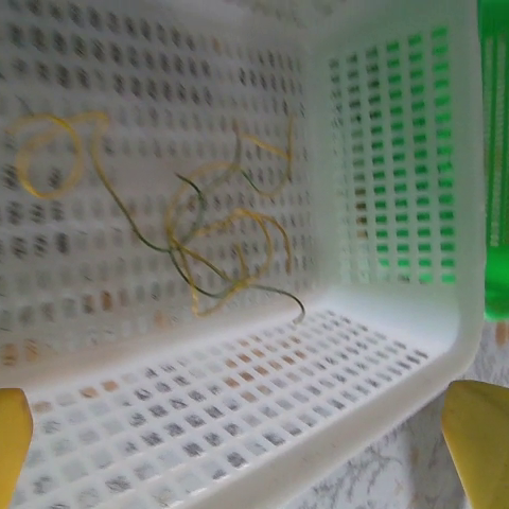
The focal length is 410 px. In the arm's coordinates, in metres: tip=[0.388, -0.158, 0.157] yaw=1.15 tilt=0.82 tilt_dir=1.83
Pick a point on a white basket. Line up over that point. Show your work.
White basket: pixel (81, 302)
Spot straight below the gripper: (53, 332)
Offset right in the picture ≈ 0.013 m
Offset up in the picture ≈ 0.015 m
Picture right, in the arm's axes = (cos(yaw), sin(yaw)) = (cos(1.15), sin(1.15)) = (0.408, 0.913)
Picture up, in the arm's axes = (-sin(yaw), cos(yaw)) = (-0.913, 0.408)
Move = offset right × picture right + offset up × picture up = 0.013 × (0.408, 0.913) + 0.015 × (-0.913, 0.408) = (-0.008, 0.018) m
New position = tip + move = (0.388, -0.158) + (-0.008, 0.018) = (0.380, -0.140) m
Length of the move = √((-0.008)² + 0.018²) = 0.01970 m
Lined up to begin with (within 0.02 m)? 0.01970 < 0.02, so yes
